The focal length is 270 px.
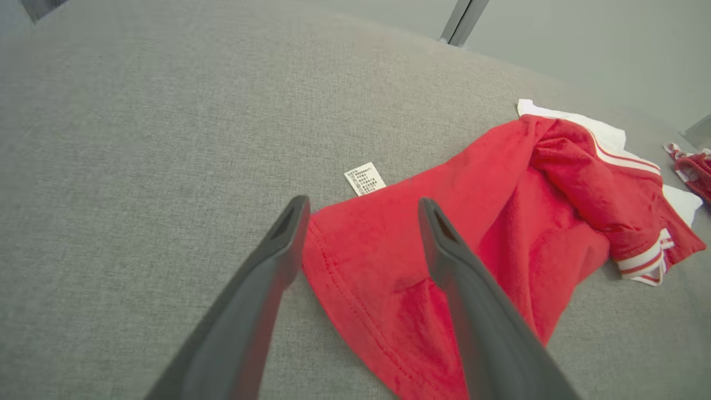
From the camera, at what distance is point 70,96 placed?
18.9 centimetres

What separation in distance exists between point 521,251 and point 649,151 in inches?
15.60

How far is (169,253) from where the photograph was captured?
15.1 cm

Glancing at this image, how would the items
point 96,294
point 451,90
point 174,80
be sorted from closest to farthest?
point 96,294
point 174,80
point 451,90

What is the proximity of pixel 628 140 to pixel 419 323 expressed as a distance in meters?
0.455

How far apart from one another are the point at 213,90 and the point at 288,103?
0.061 metres

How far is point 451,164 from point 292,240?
166 millimetres

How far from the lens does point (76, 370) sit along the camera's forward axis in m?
0.120

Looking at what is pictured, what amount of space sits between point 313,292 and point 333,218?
0.150 ft

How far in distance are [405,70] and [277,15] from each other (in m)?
0.164

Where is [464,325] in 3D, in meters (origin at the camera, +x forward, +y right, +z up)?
(0.067, 0.027, -0.033)

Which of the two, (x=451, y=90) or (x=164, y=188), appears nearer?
(x=164, y=188)

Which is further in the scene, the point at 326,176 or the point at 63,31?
the point at 63,31

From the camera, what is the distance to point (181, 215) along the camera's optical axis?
163 mm

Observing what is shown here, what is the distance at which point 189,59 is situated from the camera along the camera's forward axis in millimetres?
236

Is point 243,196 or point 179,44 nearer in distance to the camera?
point 243,196

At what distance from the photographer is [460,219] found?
0.598 feet

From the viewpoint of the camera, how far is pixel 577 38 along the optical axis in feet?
2.365

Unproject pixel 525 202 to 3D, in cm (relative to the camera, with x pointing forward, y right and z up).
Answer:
(22.1, 14.0, -0.9)

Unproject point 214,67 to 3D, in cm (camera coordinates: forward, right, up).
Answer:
(23.6, -12.4, 11.0)

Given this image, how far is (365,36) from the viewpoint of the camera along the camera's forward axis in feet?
1.113

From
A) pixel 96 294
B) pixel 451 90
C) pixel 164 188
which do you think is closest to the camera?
pixel 96 294

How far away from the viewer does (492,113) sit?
30.7 centimetres
